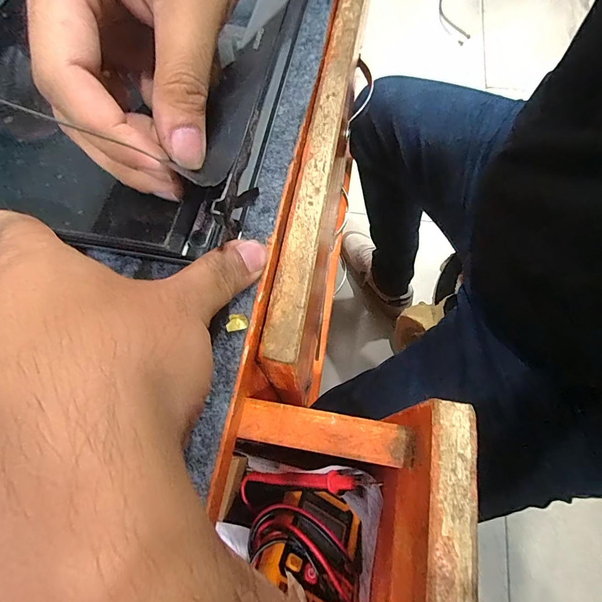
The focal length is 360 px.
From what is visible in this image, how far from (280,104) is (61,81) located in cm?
12.0

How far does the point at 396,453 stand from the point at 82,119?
181 mm

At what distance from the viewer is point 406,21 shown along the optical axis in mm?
1695

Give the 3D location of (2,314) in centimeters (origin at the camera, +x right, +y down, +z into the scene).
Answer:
(-6.9, 0.3, 8.3)

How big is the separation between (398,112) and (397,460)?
54.8 cm

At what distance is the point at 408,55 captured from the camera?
175.4 cm

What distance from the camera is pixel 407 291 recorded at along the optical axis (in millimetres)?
892

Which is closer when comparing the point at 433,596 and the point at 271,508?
the point at 433,596

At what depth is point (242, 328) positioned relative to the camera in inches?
6.11

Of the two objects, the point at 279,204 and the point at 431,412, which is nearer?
the point at 431,412

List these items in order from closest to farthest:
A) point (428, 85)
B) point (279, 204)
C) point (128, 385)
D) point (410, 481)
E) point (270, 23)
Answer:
point (128, 385) → point (410, 481) → point (279, 204) → point (270, 23) → point (428, 85)

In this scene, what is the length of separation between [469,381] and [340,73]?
0.964 ft

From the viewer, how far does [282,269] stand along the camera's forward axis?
173 mm

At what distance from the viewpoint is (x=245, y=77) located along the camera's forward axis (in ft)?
0.696

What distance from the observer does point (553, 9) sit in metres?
1.556

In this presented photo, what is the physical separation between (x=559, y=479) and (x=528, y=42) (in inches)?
76.52

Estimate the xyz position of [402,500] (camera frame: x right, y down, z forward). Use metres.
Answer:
(0.047, 0.093, 0.167)

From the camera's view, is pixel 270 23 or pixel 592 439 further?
pixel 592 439

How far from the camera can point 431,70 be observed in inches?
69.13

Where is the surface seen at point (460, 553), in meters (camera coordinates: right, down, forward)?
(0.055, 0.088, 0.125)

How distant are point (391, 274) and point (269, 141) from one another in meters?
0.647

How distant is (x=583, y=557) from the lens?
749mm

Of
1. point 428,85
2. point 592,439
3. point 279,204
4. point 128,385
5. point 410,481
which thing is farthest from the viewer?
point 428,85
